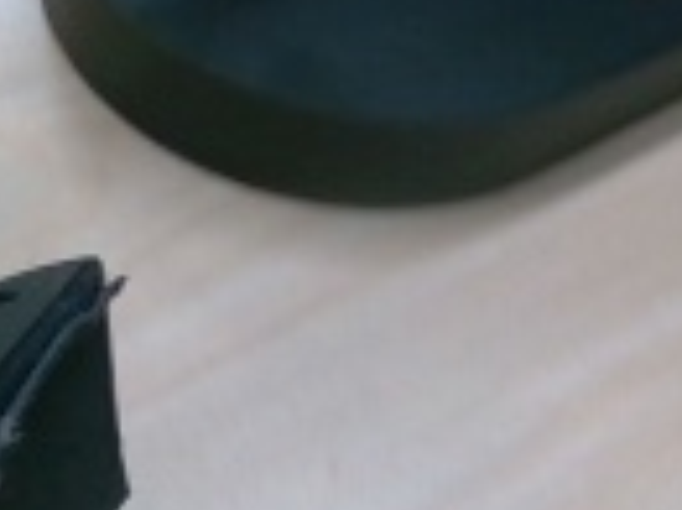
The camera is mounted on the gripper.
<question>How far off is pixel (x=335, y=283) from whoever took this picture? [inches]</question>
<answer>9.2 inches</answer>
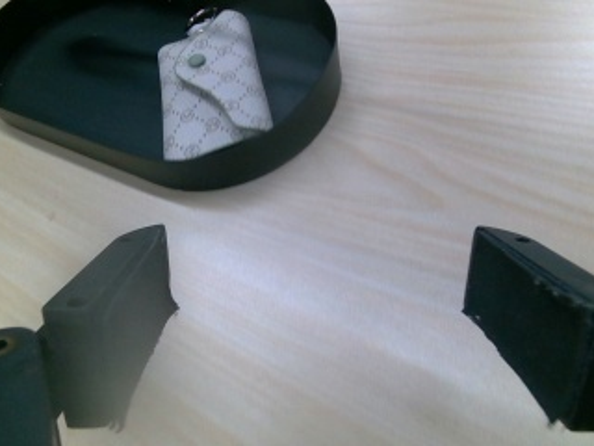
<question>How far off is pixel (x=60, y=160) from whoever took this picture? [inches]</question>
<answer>10.2 inches</answer>
